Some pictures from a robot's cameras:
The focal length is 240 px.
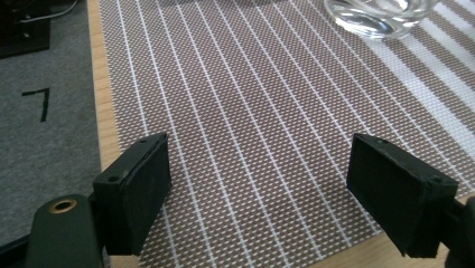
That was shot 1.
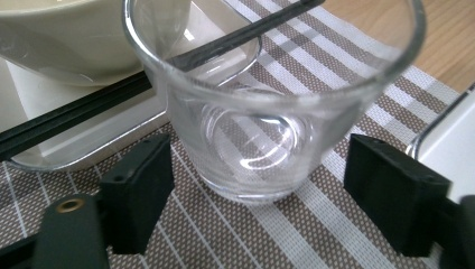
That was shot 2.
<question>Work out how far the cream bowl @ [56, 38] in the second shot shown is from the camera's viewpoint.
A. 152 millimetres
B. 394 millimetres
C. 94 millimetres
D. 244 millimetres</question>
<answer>C</answer>
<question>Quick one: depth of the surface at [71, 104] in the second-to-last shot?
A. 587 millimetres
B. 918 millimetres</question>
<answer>B</answer>
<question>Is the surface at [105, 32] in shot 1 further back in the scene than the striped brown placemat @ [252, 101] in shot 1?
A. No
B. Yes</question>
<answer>B</answer>
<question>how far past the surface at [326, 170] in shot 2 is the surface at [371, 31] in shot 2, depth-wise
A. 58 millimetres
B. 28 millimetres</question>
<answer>A</answer>
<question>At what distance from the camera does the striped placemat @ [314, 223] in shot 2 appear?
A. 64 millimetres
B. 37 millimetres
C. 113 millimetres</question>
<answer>C</answer>
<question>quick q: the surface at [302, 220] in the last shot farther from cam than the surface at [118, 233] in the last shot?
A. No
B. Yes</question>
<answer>B</answer>
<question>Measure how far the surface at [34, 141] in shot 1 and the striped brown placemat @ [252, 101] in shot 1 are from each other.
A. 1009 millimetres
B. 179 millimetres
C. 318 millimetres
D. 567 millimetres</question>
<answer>A</answer>
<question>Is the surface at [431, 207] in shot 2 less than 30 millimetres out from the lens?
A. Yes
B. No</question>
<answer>B</answer>
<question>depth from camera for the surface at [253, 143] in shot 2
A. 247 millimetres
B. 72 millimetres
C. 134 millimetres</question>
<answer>C</answer>
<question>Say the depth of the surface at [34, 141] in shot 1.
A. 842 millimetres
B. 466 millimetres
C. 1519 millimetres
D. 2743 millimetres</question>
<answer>A</answer>
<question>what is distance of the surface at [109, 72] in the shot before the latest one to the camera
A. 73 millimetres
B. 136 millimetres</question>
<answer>B</answer>
